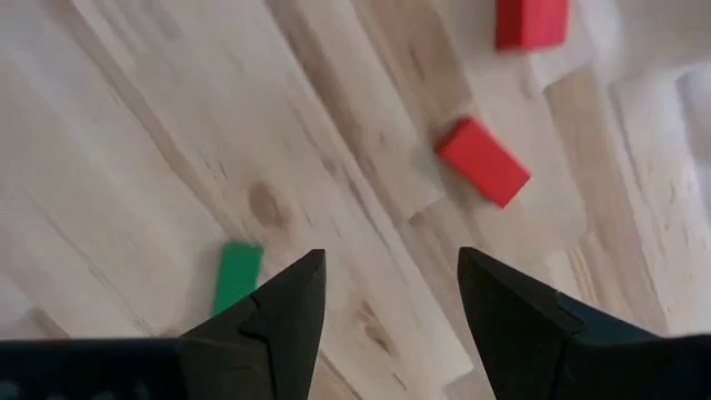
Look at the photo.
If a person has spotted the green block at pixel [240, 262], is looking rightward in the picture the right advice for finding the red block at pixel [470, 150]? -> yes
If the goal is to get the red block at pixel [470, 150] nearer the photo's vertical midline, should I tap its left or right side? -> right
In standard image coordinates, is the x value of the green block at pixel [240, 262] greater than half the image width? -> no
